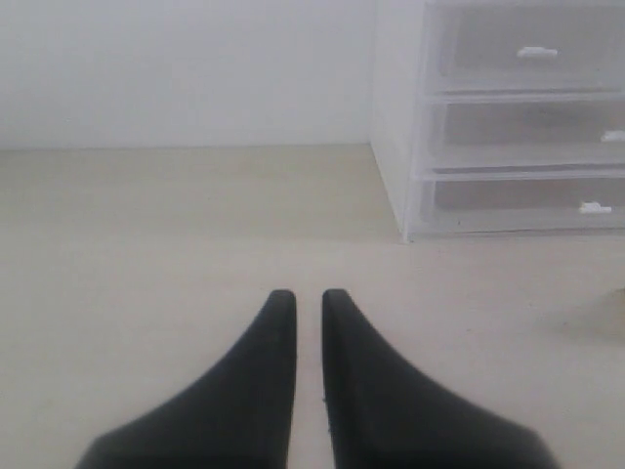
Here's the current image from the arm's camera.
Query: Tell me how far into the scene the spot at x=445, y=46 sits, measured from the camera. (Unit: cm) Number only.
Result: 39.0
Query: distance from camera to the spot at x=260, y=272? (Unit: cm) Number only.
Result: 43.5
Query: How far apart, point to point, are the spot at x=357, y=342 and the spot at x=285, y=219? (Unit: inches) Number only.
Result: 16.8
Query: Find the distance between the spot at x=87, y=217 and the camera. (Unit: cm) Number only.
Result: 51.7
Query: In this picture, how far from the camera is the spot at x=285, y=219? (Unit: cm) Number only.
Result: 51.3
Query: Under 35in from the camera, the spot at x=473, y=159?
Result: yes
